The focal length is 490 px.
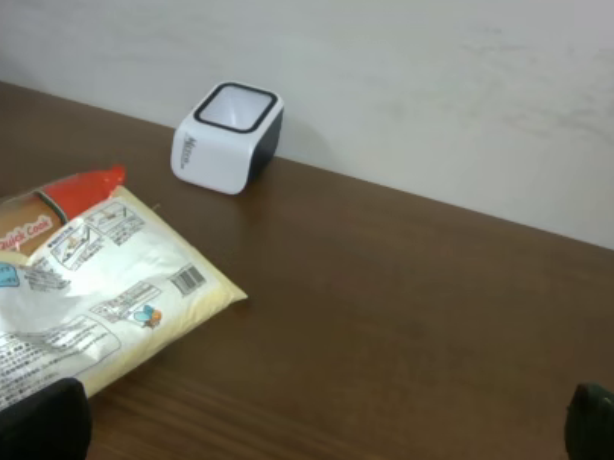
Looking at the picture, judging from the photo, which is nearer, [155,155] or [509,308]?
[509,308]

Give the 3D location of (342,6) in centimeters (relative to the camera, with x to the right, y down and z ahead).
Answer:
(4.1, -25.1, 54.9)

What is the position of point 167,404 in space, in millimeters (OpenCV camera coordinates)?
(-82, 104, 296)

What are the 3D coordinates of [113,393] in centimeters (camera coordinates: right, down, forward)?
(-11.4, 9.7, 29.7)

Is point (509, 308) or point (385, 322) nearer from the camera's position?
point (385, 322)

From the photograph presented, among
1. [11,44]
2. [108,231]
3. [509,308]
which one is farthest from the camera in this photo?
[11,44]

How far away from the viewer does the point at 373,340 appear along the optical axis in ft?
1.225

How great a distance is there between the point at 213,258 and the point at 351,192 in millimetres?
227

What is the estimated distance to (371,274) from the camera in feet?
1.481

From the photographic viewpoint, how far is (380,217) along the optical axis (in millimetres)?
551

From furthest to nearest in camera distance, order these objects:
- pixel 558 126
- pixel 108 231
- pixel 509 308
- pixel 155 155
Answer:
pixel 155 155
pixel 558 126
pixel 509 308
pixel 108 231

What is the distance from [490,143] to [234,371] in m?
0.408

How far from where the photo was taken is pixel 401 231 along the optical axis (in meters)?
0.531

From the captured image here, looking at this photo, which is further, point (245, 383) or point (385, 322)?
point (385, 322)

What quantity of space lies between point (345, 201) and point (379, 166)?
0.277 ft

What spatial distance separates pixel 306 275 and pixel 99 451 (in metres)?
0.215

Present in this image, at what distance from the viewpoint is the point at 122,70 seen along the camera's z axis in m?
0.666

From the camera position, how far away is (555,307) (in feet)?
1.490

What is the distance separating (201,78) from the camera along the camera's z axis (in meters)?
0.638

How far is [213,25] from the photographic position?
602mm

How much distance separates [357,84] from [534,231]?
0.278 meters

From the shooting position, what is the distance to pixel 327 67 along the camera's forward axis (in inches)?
23.04

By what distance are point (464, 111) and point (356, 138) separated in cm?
13.3
